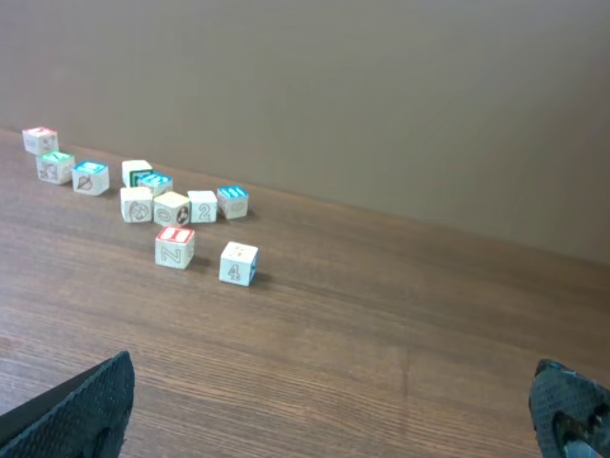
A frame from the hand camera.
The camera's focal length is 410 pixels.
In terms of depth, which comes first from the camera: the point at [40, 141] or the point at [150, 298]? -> the point at [150, 298]
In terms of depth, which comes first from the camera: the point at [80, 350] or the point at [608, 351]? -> the point at [80, 350]
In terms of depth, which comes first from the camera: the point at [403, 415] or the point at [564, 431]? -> the point at [564, 431]
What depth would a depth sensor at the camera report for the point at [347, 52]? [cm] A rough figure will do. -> 54 cm
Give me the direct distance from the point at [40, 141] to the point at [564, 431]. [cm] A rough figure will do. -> 68 cm
